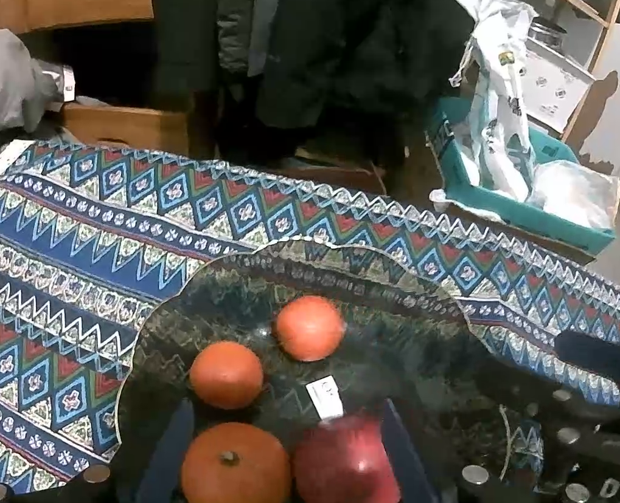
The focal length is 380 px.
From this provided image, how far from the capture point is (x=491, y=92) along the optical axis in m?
0.48

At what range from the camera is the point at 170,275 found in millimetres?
297

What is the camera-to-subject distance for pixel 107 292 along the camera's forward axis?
275 mm

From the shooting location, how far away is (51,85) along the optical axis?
56.9cm

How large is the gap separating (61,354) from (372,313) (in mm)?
247

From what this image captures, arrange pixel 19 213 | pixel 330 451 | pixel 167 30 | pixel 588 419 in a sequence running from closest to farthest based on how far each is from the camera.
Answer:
pixel 588 419, pixel 330 451, pixel 19 213, pixel 167 30

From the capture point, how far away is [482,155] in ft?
1.80

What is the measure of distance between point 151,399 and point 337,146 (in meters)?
0.73

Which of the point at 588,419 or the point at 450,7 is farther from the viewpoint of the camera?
the point at 450,7

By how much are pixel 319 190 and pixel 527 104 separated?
61.0cm

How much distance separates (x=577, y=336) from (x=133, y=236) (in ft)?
1.12

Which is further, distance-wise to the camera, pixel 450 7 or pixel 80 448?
pixel 450 7

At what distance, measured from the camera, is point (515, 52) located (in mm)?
511

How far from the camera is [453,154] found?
0.52 m

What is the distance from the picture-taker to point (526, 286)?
335 mm

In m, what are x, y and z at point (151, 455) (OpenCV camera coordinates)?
(-0.038, 0.048, 0.074)

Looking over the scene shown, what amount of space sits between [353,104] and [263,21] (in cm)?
22.1

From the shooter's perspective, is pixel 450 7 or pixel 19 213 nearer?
pixel 19 213

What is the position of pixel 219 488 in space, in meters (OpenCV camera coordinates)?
(-0.045, 0.118, 0.156)

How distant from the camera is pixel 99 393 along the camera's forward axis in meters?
0.22

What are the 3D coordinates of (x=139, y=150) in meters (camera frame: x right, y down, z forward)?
(-0.175, -0.110, 0.353)

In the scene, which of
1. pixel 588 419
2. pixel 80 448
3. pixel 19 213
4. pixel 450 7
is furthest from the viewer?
pixel 450 7

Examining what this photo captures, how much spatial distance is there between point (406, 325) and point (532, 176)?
0.45 m
